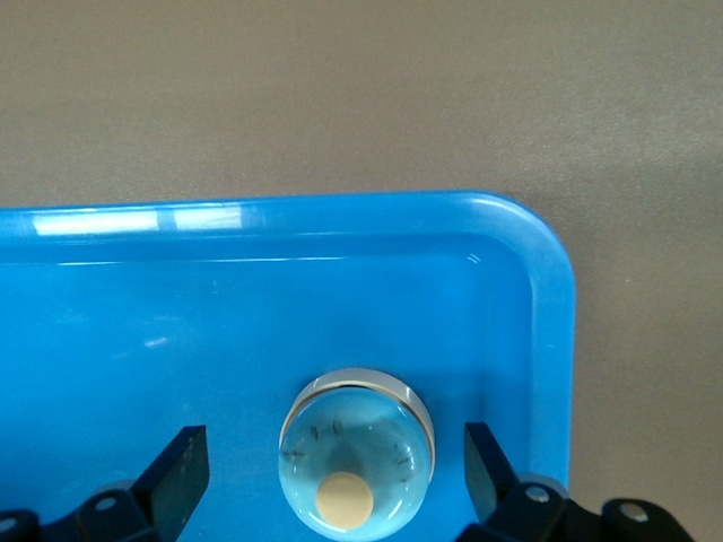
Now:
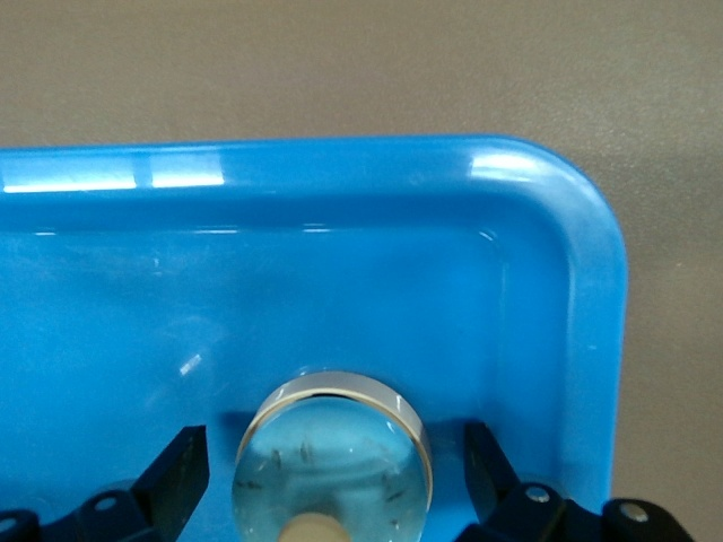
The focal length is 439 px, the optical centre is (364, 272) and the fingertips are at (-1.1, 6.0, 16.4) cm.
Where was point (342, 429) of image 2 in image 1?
[363, 411]
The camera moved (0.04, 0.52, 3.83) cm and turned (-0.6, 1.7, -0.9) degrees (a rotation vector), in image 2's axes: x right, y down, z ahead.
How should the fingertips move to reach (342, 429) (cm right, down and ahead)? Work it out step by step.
Match in image 1: (363, 411)
Lens distortion: small
With the camera's turn undone = (363, 411) rotated by (0.6, -1.7, 0.9) degrees = (348, 406)
Disparity in y = 406 - 429 = -23 px
Pixels from centre = 406 - 272 = 134 px
Depth = (focal length × move down - pixels from centre × move ahead) / disparity = (439 × 0.52 - 134 × 3.83) / (-23) = (228.28 - 513.22) / (-23) = -284.94 / (-23) = 12.4 cm
Right of the camera = (x - centre x) × depth / focal length = (342 - 364) × 12.4 / 439 = -0.6 cm
Down from the camera = (y - centre y) × depth / focal length = (429 - 272) × 12.4 / 439 = 4.4 cm
From the fingertips = (right, down, depth) - fingertips = (-0.6, 4.4, 12.4) - (-1.1, 6.0, 16.4) = (0.5, -1.6, -4.0) cm
Is that point where the fingertips would close? no
